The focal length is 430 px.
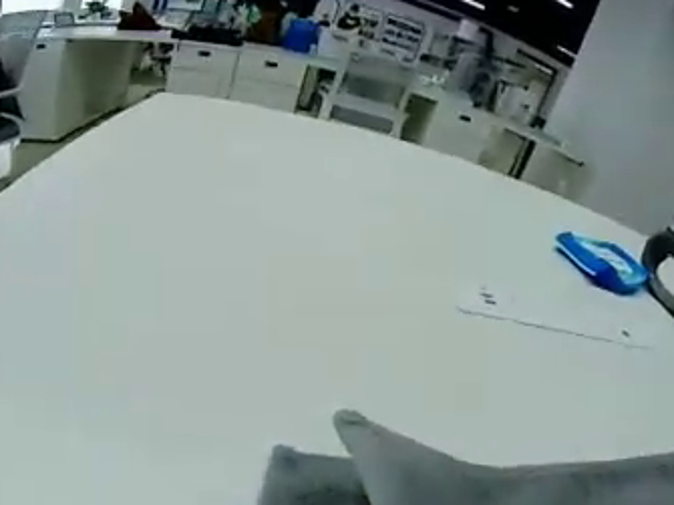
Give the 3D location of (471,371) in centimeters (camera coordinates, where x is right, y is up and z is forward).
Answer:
(9.3, -8.2, 27.8)

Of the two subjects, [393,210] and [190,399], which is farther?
[393,210]

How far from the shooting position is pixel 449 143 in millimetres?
2560

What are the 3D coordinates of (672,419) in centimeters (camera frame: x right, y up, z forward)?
(31.3, -14.6, 28.4)

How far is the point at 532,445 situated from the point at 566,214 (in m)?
0.73

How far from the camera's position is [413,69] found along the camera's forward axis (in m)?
2.40

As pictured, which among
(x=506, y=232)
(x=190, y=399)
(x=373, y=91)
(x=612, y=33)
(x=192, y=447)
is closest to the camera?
(x=192, y=447)

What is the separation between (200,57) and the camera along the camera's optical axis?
224.5 centimetres

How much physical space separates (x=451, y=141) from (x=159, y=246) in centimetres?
249.7

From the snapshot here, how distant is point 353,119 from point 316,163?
2.02 metres

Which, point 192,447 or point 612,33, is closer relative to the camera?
point 192,447

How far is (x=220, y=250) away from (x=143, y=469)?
19.8cm

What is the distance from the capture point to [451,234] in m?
0.49

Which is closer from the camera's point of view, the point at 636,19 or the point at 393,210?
the point at 393,210

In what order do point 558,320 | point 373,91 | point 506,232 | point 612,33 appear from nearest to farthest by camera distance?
point 558,320, point 506,232, point 373,91, point 612,33

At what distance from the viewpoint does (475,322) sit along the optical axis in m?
0.34

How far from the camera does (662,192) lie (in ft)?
8.12

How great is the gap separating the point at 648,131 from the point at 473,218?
2877mm

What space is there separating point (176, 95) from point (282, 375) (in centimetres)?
74.5

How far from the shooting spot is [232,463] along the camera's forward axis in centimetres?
17.4

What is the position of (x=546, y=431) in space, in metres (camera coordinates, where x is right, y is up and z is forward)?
(0.137, -0.116, 0.239)

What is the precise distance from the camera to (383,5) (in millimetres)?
5207

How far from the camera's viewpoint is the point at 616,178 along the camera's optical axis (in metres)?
2.57
